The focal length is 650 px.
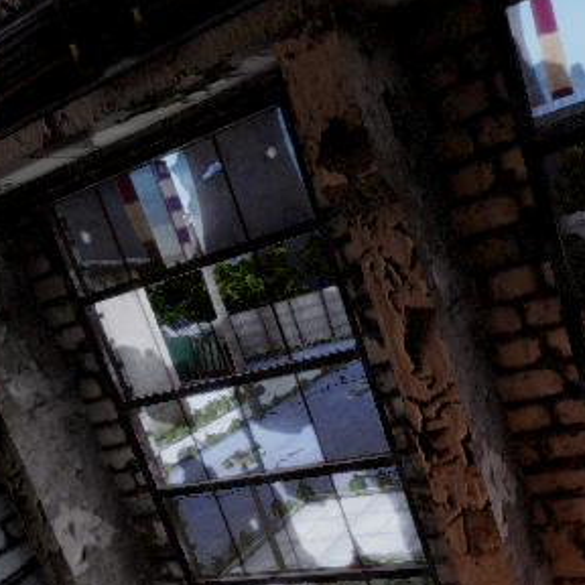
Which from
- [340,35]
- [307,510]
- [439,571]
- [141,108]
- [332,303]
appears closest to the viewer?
[340,35]

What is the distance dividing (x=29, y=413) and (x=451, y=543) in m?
4.24

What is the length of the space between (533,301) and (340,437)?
1746 cm

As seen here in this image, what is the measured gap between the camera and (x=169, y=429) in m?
30.7

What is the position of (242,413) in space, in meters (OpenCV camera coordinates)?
(-2.13, 5.83, 31.27)

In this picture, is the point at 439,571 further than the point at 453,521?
Yes

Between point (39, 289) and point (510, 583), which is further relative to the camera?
point (39, 289)

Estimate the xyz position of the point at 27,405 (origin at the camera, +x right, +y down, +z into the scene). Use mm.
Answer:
(-2380, 1102, 6602)

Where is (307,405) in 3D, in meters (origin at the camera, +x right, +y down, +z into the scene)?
(0.79, 4.96, 28.12)

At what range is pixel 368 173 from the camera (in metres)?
3.81

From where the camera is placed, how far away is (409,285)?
4.03 m

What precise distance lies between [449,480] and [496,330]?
1.17 m

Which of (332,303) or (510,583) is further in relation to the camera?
(332,303)

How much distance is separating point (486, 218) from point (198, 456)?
22.5 meters

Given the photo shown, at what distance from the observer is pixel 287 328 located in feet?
163

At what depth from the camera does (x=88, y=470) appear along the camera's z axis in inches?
271

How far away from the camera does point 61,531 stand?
6.48 m

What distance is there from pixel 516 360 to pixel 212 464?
20.3 metres

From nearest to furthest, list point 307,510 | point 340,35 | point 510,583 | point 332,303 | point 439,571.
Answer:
point 340,35, point 510,583, point 439,571, point 307,510, point 332,303

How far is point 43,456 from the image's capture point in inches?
259

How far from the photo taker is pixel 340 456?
19.2m

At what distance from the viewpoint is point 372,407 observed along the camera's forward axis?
937 inches

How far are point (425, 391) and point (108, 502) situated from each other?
4.19 metres
